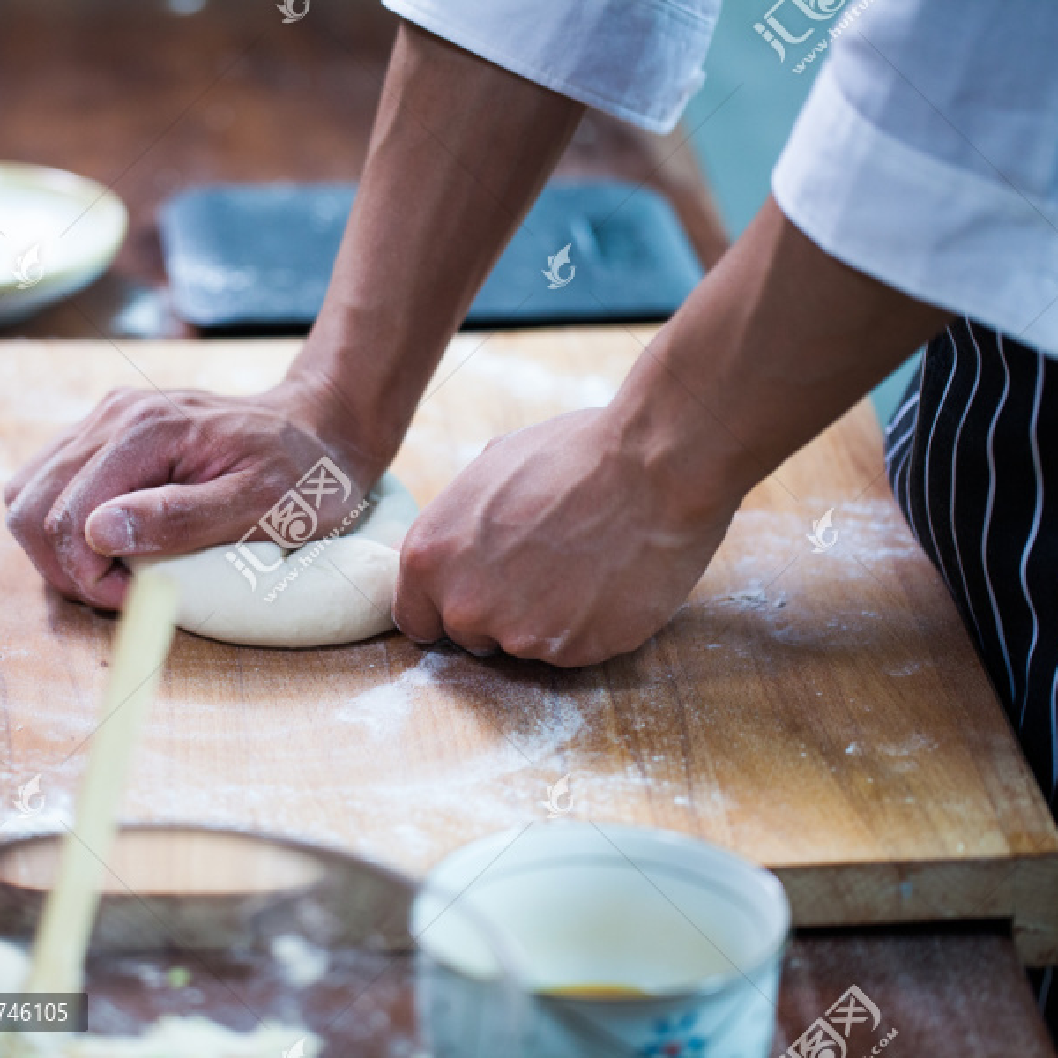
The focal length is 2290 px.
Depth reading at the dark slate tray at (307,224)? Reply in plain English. The depth of the dark slate tray at (307,224) is 1172 mm.
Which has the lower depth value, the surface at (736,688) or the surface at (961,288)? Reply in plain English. Depth-wise, of the surface at (736,688) and the surface at (961,288), the nearer is the surface at (961,288).
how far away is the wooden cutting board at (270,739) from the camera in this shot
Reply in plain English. The distance from the camera to the wooden cutting board at (270,739) is 813 mm.
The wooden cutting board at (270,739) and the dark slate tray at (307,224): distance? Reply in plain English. Taking depth into account, the wooden cutting board at (270,739) and the dark slate tray at (307,224) are 427 mm apart.
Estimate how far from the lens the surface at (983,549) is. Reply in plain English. The estimated depth of the surface at (983,549) from the camera is 843 mm.
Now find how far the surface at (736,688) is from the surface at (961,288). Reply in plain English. The surface at (736,688) lies at a distance from the surface at (961,288) of about 186 mm.
